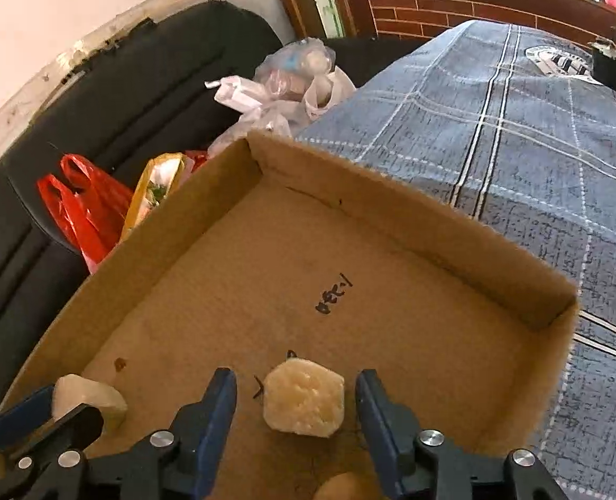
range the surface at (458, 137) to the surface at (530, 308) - 0.145 meters
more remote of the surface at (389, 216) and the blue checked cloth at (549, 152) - the blue checked cloth at (549, 152)
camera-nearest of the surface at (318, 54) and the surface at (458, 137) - the surface at (458, 137)
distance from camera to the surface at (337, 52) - 0.947 meters
